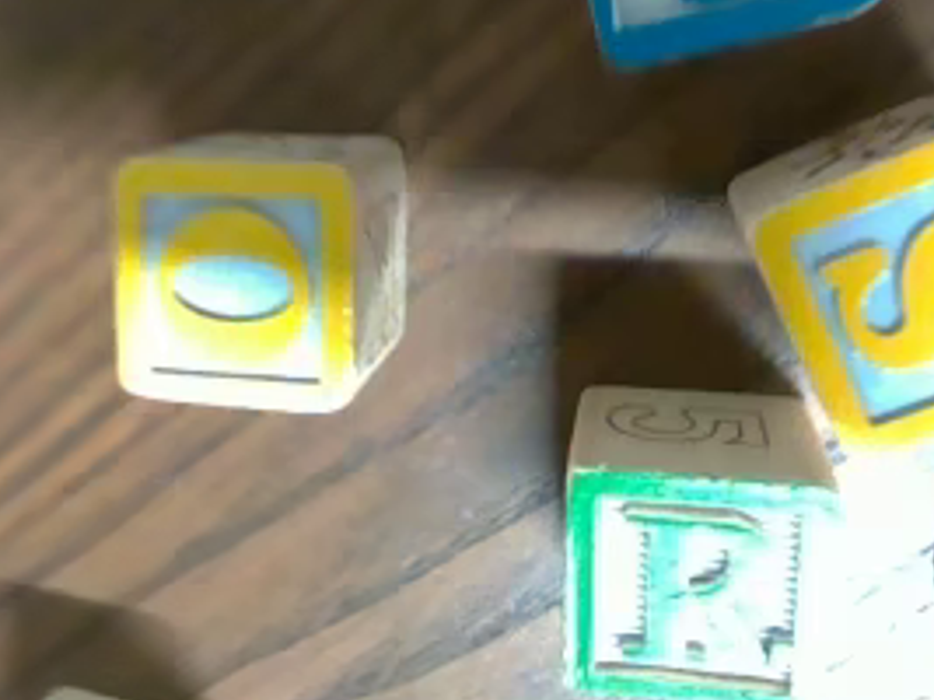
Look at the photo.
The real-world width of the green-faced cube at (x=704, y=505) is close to 27 millimeters.
